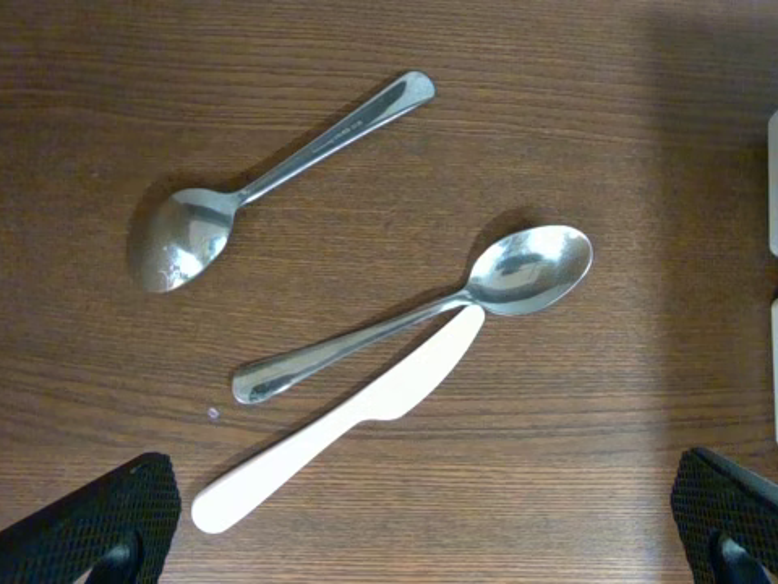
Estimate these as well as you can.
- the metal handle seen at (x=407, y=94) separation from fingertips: 23.9 centimeters
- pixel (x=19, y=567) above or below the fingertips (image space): Below
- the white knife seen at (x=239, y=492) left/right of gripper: Left
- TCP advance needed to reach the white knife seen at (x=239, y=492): 11.8 centimeters
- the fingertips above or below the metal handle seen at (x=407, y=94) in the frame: Below
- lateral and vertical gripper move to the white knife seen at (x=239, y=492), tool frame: 9.3 centimeters left, 13.0 centimeters down
